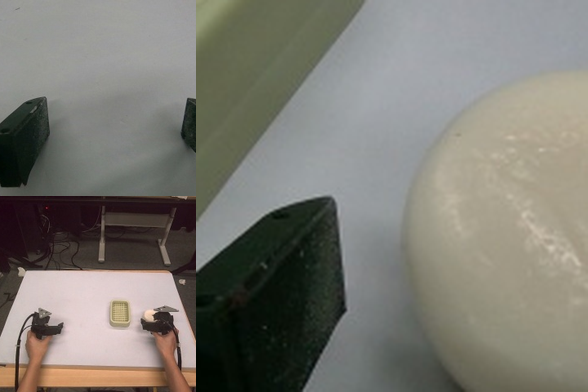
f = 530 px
(1) Which sits closer to the camera, the spot at <445, 96> or the spot at <260, 300>, in this frame?
[a] the spot at <445, 96>
[b] the spot at <260, 300>
Solution: b
(2) Compute the depth of the spot at <221, 164> in camera coordinates.
[a] 4.1 centimetres
[b] 25.9 centimetres
[c] 7.5 centimetres
[d] 14.0 centimetres
Solution: d
(3) Which is farther away in this picture, the spot at <250, 373> or the spot at <479, 69>?
[a] the spot at <479, 69>
[b] the spot at <250, 373>
Solution: a
(4) Tell me the distance from the viewpoint to the spot at <518, 386>.
[a] 12.7 centimetres
[b] 7.5 centimetres
Solution: b
(5) What is the distance between the camera and the spot at <294, 239>?
[a] 8.3 centimetres
[b] 1.9 centimetres
[c] 17.3 centimetres
[d] 4.0 centimetres
Solution: a
(6) What is the distance between the spot at <479, 69> and the spot at <294, 239>, measured point to point?
[a] 12.8 centimetres
[b] 5.8 centimetres
[c] 8.7 centimetres
Solution: c
(7) Judging from the image, how far is the spot at <445, 96> from the spot at <518, 386>?
[a] 8.9 centimetres
[b] 13.7 centimetres
[c] 5.8 centimetres
[d] 3.8 centimetres
Solution: a
